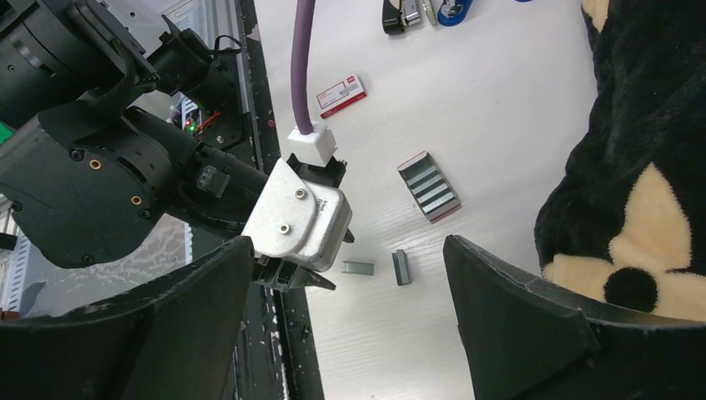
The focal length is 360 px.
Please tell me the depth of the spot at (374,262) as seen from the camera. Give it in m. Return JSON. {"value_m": 0.402}
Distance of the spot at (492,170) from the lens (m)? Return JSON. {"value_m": 0.390}
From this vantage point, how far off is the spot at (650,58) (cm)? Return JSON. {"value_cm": 25.3}
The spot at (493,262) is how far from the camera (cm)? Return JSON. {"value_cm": 11.1}
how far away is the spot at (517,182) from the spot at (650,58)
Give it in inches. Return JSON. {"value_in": 6.0}
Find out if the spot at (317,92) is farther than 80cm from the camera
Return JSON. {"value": false}
